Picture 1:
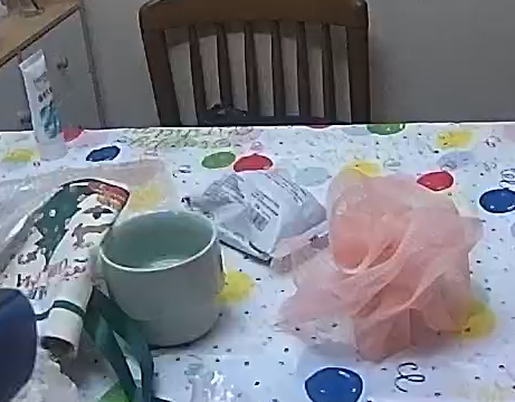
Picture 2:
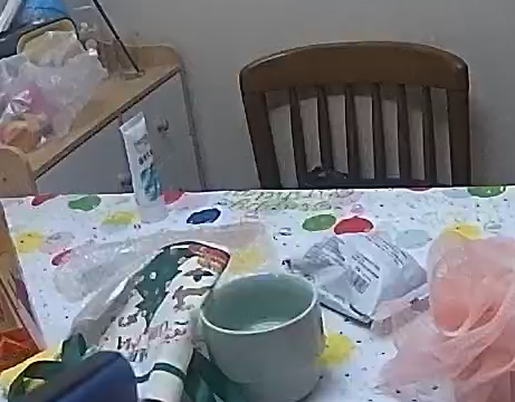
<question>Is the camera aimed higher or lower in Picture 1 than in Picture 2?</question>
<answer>Lower</answer>
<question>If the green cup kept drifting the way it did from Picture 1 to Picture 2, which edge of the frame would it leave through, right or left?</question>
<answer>Right</answer>
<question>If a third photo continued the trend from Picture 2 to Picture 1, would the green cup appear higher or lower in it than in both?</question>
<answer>Higher</answer>
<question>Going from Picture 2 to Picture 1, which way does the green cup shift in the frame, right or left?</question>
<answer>Left</answer>
